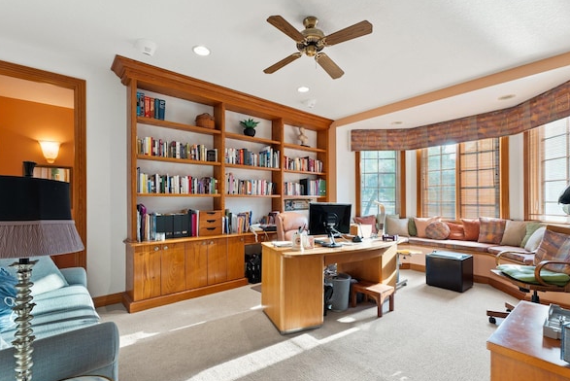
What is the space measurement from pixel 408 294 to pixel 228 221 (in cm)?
255

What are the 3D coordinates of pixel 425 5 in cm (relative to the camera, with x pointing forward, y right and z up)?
(209, 106, 139)

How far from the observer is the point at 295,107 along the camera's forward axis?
4.56m

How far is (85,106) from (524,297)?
5.54 metres

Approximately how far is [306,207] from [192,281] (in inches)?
95.1

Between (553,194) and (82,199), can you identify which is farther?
(553,194)

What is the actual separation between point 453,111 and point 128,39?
14.7 ft

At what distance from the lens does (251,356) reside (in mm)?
2201

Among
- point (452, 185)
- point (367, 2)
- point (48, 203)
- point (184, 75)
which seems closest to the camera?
point (48, 203)

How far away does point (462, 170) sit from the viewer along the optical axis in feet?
16.6

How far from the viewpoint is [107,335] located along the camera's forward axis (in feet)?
4.73

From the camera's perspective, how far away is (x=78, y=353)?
135cm

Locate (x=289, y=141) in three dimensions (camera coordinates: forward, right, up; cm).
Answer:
(503, 9, 88)

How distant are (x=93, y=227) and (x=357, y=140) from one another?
447 cm

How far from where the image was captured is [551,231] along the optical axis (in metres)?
3.11

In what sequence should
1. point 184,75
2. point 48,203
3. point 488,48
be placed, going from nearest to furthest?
point 48,203, point 488,48, point 184,75

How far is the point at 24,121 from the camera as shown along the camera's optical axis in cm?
414

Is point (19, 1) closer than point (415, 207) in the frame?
Yes

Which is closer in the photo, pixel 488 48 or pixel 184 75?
pixel 488 48

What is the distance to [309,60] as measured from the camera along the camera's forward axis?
298cm

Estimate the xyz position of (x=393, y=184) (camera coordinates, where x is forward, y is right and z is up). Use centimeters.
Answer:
(563, 219, 13)

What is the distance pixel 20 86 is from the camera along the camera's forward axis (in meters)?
3.61

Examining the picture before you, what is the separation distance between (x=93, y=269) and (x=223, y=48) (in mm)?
2800
